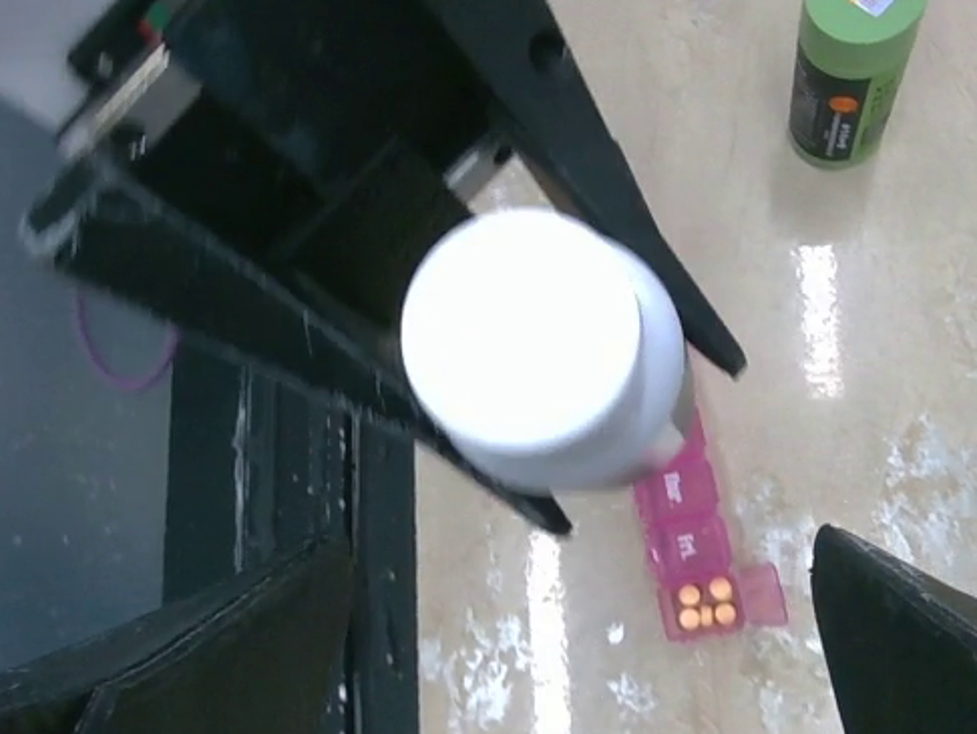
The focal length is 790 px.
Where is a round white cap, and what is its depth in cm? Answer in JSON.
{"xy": [519, 316], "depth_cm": 12.5}
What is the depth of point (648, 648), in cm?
39.9
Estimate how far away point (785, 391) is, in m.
0.404
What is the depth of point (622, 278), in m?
0.123
